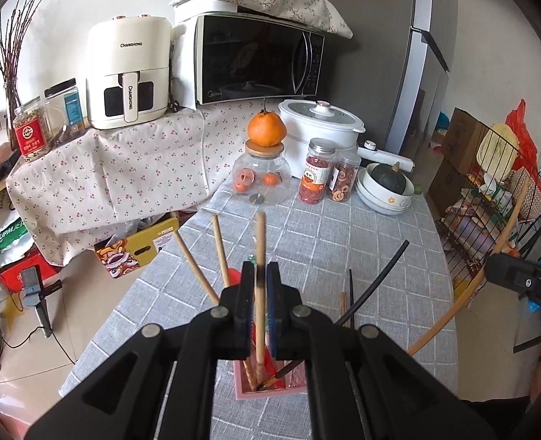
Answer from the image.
Depth of the spot at pixel x=171, y=171 from the viewer?
=> 57.1 centimetres
Verify: the spot at pixel x=305, y=143 has smaller depth from the camera than the spot at pixel x=90, y=254. True or false?
=> true
From where this photo was taken, how far away is the spot at pixel x=260, y=50?
=> 47.4 centimetres
